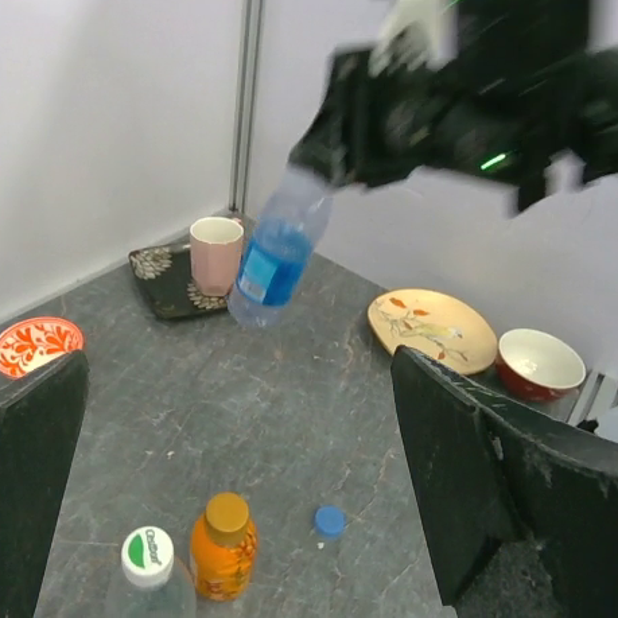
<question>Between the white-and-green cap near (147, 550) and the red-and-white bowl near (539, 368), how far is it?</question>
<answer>~66.3 cm</answer>
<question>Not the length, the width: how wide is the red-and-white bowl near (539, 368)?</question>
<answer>~11.8 cm</answer>
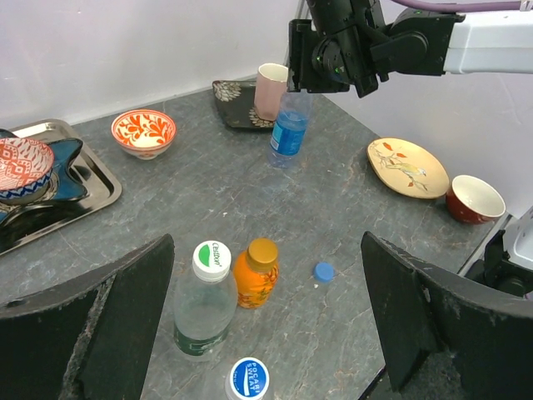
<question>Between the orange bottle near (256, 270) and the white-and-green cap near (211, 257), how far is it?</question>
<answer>~15.5 cm</answer>
